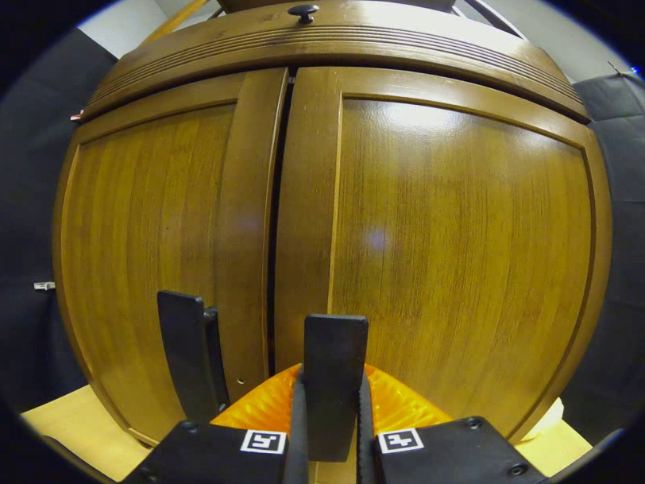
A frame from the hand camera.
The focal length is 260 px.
Pixel <252, 293> appears at a camera distance of 16.3 centimeters.
The distance from pixel <320, 243> to pixel <345, 197> is 3.6 centimeters.
distance from pixel <431, 134> to pixel <288, 350> is roughly 19.2 centimeters
The photo places pixel <482, 390> at a depth of 15.1 centimeters.
Relative to the camera, pixel <503, 290> sits at a depth of 14.8 centimeters.
The distance separating pixel <482, 390> and pixel <503, 290> is roughly 10.4 centimeters.
